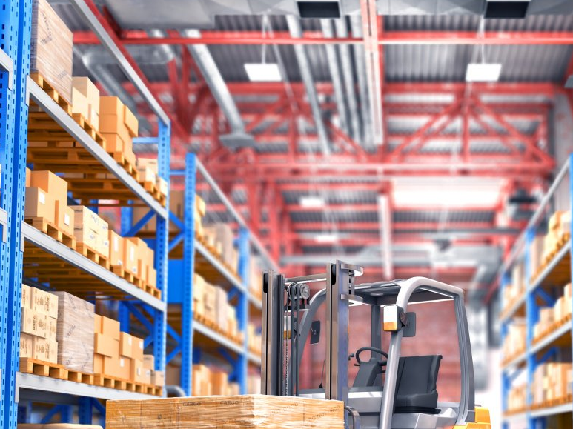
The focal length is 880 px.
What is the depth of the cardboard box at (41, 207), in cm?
796.5
